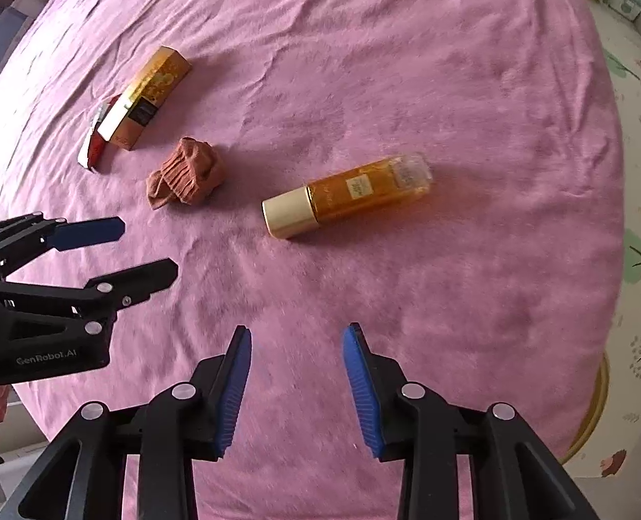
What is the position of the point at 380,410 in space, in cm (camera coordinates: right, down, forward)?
(1.7, 4.1, 7.7)

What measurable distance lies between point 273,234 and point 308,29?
0.220 metres

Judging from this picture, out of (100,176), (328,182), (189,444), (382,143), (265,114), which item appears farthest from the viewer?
(100,176)

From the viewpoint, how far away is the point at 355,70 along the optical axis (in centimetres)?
23.9

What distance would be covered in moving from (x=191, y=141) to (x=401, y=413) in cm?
24.9

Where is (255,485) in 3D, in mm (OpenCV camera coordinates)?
(-53, 199, 216)

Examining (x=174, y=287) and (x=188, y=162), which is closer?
(x=188, y=162)

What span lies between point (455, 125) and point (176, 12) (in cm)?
41.5

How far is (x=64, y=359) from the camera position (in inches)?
3.24

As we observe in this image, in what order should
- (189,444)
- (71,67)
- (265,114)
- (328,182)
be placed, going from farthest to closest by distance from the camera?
(71,67), (265,114), (328,182), (189,444)

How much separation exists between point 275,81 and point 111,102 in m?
0.224

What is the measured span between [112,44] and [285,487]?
64.8 centimetres

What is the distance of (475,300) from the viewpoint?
0.205 meters

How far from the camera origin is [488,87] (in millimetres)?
213

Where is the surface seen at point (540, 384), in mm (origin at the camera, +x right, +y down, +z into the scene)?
(176, 98, 188)

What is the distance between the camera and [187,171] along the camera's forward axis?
23.1 cm

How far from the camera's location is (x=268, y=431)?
8.71 inches

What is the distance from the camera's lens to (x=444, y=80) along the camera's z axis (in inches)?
8.74

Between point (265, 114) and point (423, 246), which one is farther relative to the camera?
point (265, 114)

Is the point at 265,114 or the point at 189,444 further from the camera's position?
the point at 265,114

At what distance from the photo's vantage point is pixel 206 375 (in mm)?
90

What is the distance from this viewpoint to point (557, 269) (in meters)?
0.194

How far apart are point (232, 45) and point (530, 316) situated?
1.262 ft
